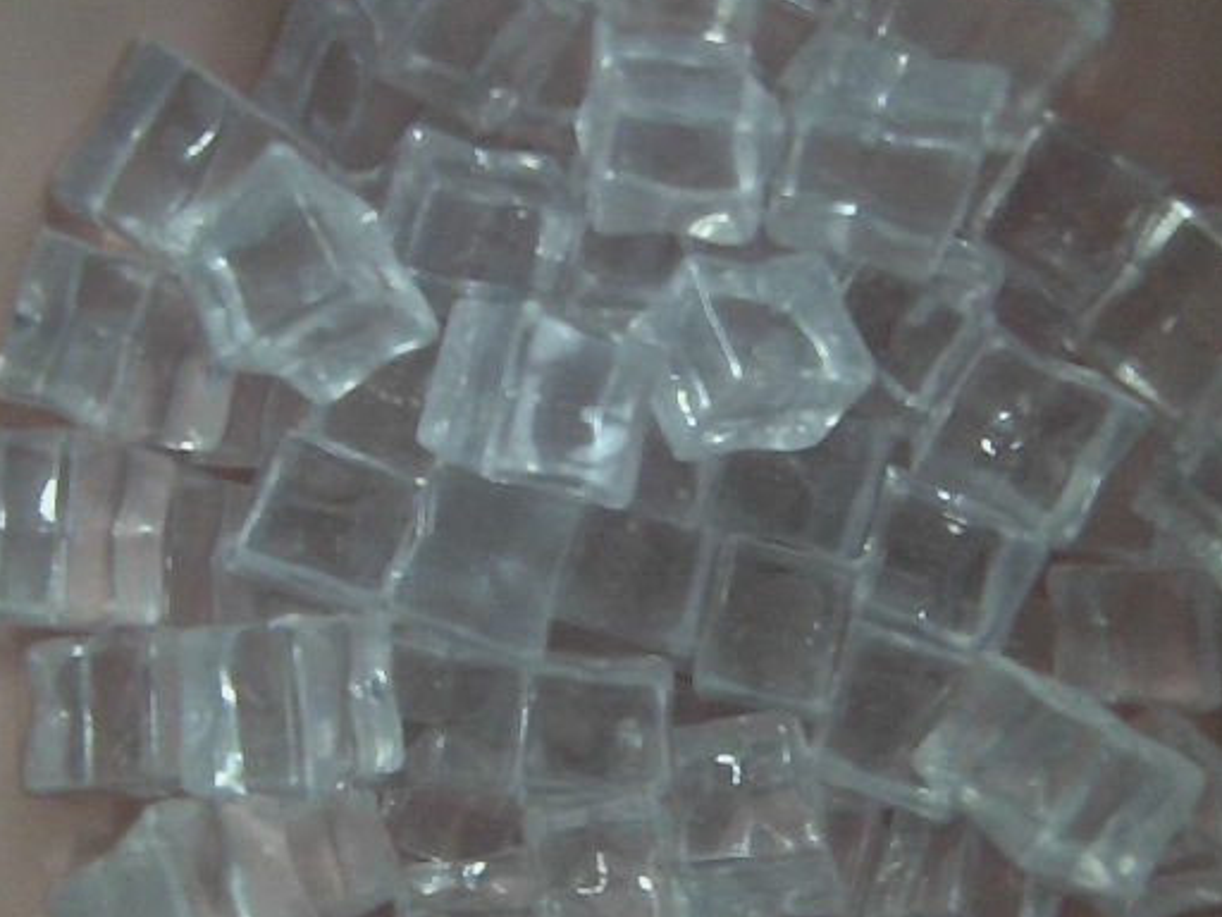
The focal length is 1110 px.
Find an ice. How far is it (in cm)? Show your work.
Location: (760, 345)
Edge pixels: (665, 360), (859, 341)
Span in pixels = √((859 − 665)² + (360 − 341)²) = 195 px
True span ≈ 2.6 cm
Depth = focal length × true span ÷ span in pixels = 1110 × 2.6 ÷ 195 = 14.8 cm
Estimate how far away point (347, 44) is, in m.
0.144
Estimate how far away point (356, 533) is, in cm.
14.7
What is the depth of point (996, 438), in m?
0.152
